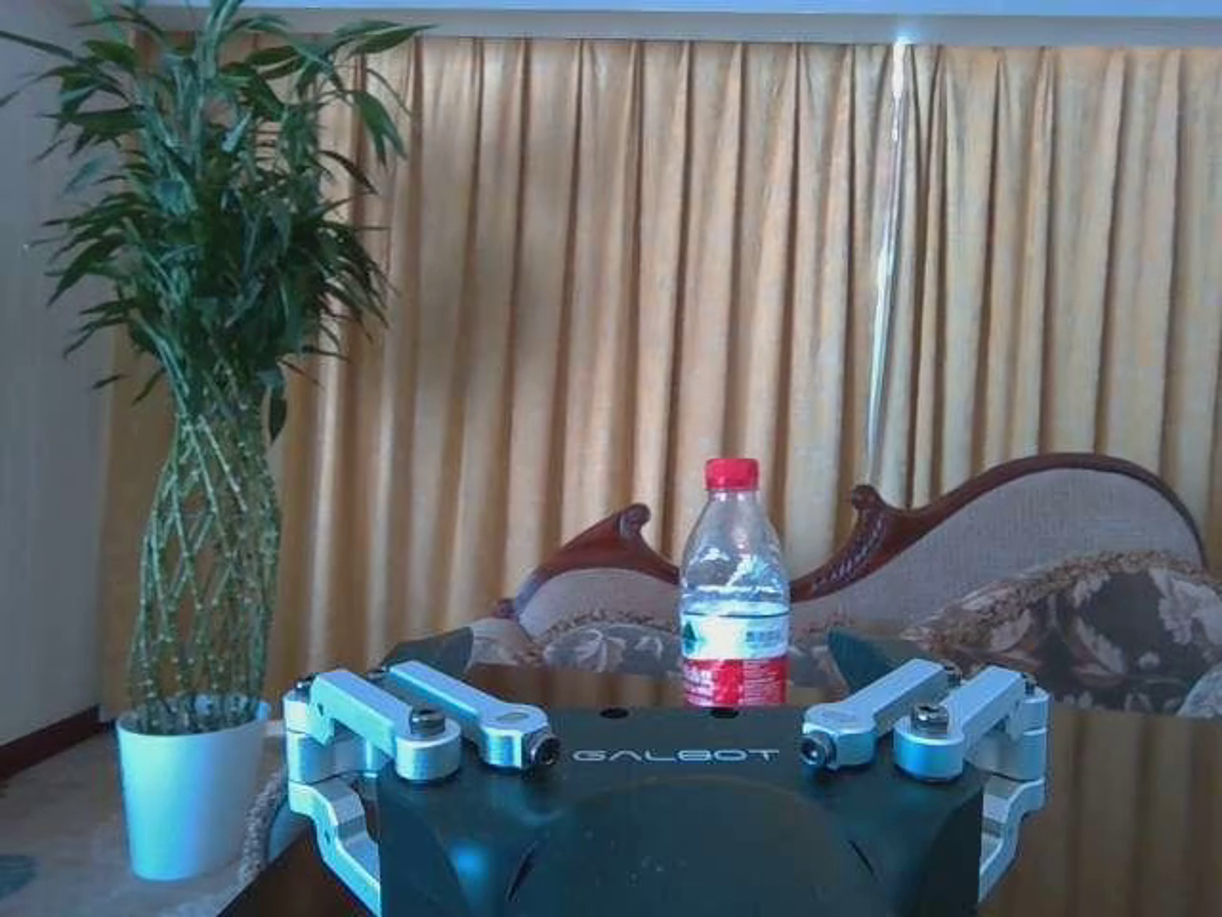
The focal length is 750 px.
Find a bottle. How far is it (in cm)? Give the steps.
Location: (734, 593)
Edges: (680, 583), (789, 583)
Apparent span = 789 - 680 = 109 px
Real span ~ 6.4 cm
Depth = focal length * real span / apparent span = 750 * 6.4 / 109 = 44.0 cm
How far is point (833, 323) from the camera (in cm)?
233.7
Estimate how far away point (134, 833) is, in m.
1.72
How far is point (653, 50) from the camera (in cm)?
239.7
